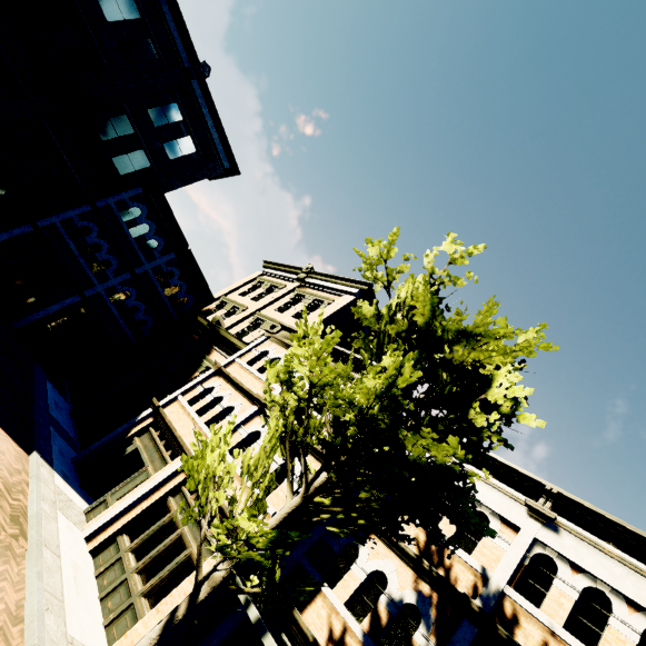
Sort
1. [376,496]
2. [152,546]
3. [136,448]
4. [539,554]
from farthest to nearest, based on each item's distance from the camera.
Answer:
[136,448] > [152,546] > [539,554] > [376,496]

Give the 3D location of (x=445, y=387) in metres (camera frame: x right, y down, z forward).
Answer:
(2.11, 1.12, 6.14)

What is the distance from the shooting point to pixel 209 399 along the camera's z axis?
14051 mm

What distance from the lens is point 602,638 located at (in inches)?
269

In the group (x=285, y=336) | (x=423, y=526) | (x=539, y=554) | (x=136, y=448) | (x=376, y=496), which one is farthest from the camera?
(x=285, y=336)

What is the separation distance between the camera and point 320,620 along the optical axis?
27.0ft

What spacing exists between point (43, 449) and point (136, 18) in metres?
21.7

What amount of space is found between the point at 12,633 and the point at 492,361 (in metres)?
9.26

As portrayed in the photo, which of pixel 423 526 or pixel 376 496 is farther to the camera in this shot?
pixel 376 496

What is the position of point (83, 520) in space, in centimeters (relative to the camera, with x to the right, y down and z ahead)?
(-715, 593, 1071)

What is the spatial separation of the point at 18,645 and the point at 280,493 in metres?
5.35

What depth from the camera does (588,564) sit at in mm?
7623

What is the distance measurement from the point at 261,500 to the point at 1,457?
7802 mm

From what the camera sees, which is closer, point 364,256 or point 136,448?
point 364,256

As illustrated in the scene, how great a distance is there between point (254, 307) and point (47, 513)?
47.0ft

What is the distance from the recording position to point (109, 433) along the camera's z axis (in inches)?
591

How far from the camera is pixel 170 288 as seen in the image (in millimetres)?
22758

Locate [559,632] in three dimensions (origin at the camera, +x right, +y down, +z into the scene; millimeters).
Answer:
(4601, 6007, 6913)

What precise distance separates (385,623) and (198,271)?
68.2 feet

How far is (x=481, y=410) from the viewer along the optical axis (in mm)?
6465

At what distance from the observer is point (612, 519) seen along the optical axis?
7.95 meters

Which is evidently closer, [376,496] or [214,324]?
[376,496]

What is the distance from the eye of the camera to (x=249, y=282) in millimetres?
26171
